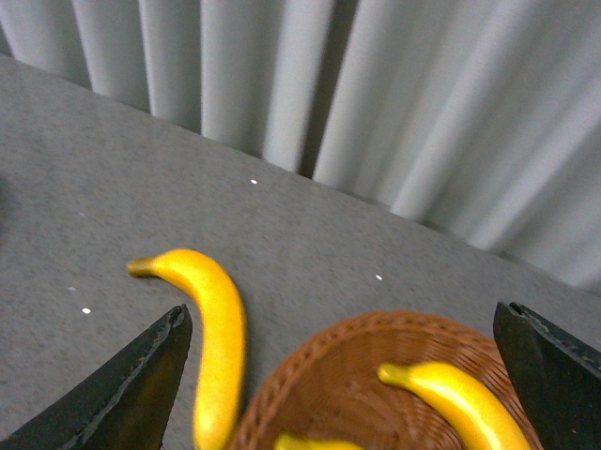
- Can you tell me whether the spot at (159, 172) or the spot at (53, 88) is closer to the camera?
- the spot at (159, 172)
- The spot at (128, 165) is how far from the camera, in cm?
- 45.8 cm
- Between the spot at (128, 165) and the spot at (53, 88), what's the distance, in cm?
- 20.8 cm
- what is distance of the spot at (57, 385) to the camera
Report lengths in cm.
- 27.8 cm
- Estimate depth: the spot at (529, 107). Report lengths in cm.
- 39.0 cm
